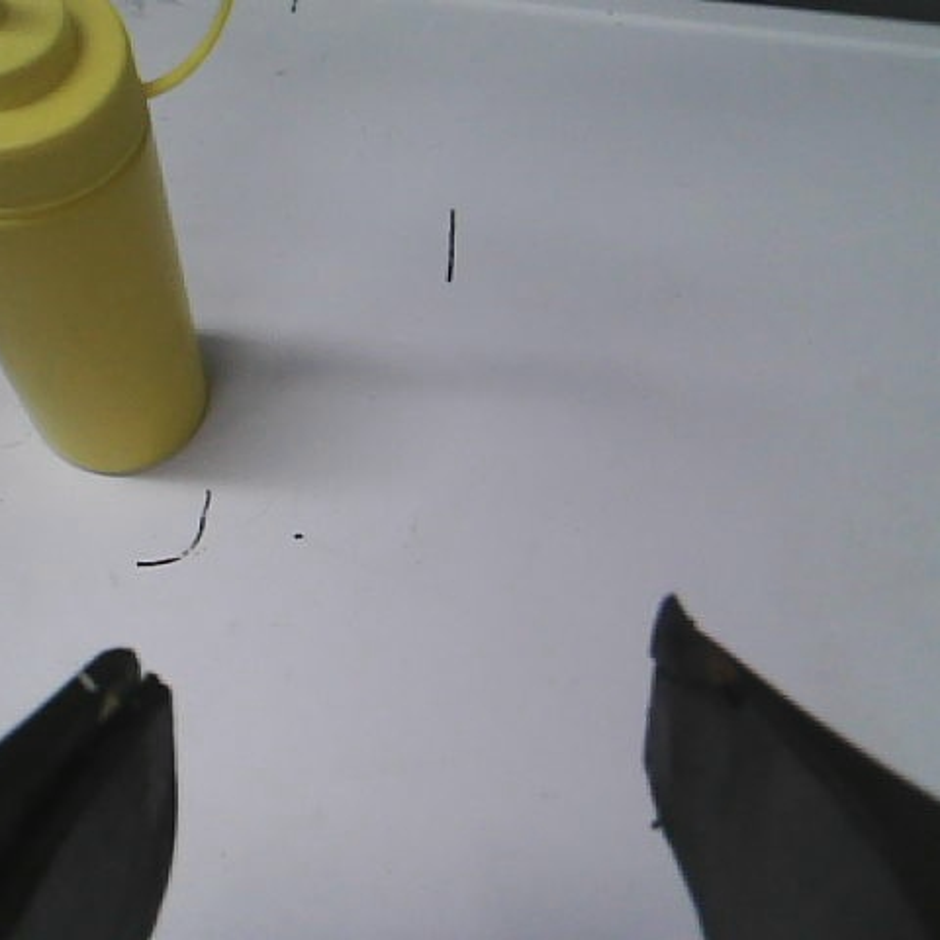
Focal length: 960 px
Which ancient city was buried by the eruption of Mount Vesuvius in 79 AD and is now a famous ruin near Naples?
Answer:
Pompeii
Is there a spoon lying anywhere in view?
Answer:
No, there isn't.
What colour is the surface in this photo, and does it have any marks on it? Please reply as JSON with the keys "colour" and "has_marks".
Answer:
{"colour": "white", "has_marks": true}
How far apart are the jaw tips and the bottle at [61, 275] in cm? Return JSON.
Answer:
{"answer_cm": 17.3}
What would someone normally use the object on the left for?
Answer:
It is normally used for holding and squeezing out sauces such as mustard.
